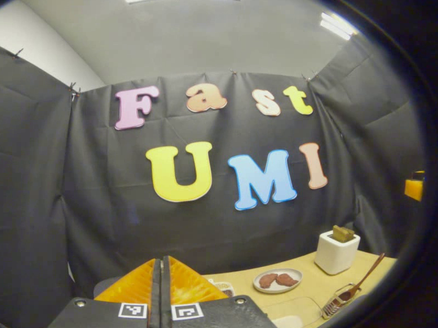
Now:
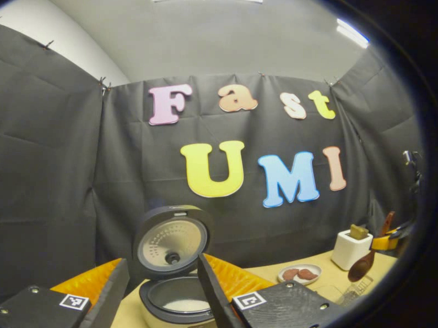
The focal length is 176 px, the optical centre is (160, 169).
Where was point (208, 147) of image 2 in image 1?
[174, 150]
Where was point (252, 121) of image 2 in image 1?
[221, 121]
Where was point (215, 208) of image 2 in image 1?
[184, 213]
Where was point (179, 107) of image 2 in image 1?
[146, 109]
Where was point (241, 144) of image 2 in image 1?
[209, 145]
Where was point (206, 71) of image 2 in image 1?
[177, 71]
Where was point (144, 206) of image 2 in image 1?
[111, 212]
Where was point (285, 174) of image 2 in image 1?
[258, 174]
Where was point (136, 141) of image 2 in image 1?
[102, 147]
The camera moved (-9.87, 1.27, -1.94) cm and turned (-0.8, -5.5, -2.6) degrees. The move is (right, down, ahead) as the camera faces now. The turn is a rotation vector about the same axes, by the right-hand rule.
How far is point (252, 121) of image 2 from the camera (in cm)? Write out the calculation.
Same point in image 1: (221, 121)
Lens distortion: too large to triangulate
Depth by eye ~ 93.8 cm
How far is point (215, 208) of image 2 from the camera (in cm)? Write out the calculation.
Same point in image 1: (184, 213)
Lens distortion: too large to triangulate
Depth by eye ~ 86.2 cm
